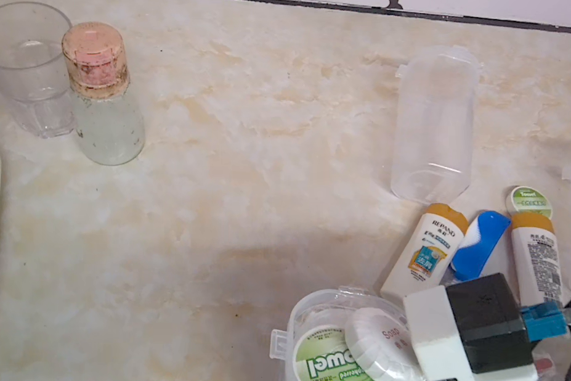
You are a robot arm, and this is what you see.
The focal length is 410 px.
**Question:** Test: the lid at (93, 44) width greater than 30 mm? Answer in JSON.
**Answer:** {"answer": true}

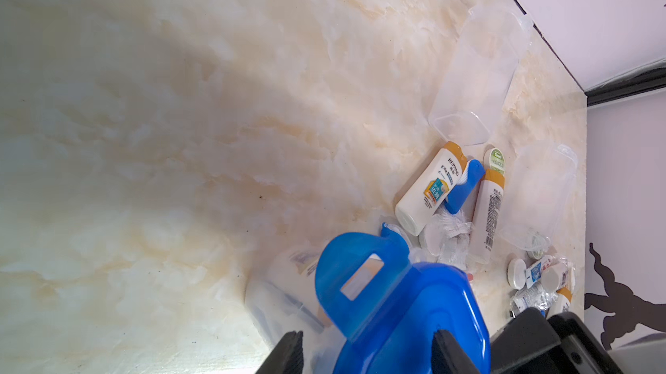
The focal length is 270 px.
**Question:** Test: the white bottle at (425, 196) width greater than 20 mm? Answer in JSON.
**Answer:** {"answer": true}

